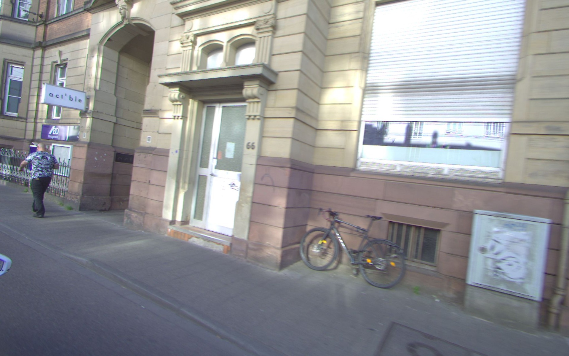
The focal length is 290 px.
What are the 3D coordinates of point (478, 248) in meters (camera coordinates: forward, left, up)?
(3.86, -2.54, -0.79)

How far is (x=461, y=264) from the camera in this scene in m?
4.26

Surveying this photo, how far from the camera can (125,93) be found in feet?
29.5

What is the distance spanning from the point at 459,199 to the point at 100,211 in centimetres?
902

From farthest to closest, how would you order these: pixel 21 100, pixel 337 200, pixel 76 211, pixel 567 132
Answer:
pixel 21 100 → pixel 76 211 → pixel 337 200 → pixel 567 132

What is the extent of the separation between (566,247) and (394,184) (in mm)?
2208

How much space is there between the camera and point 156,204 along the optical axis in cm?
637

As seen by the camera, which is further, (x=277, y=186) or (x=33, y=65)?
(x=33, y=65)

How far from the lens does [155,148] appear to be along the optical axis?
21.7 ft

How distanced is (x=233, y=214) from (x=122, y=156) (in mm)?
5429

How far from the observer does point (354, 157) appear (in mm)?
5277

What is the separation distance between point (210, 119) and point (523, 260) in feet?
18.6

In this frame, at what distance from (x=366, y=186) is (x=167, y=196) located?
4040 millimetres

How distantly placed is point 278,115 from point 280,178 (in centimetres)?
105

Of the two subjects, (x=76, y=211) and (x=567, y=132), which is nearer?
(x=567, y=132)

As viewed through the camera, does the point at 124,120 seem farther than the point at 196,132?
Yes

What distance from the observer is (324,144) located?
5.53m

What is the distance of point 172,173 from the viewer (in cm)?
614

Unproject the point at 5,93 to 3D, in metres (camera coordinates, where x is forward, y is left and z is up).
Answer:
(12.19, 11.68, 3.73)

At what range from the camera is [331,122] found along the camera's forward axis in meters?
5.50

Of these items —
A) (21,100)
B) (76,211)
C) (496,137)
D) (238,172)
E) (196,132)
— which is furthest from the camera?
(21,100)

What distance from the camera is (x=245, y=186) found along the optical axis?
5153 millimetres

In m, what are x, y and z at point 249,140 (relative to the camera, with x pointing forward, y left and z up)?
(5.16, 0.64, 0.77)
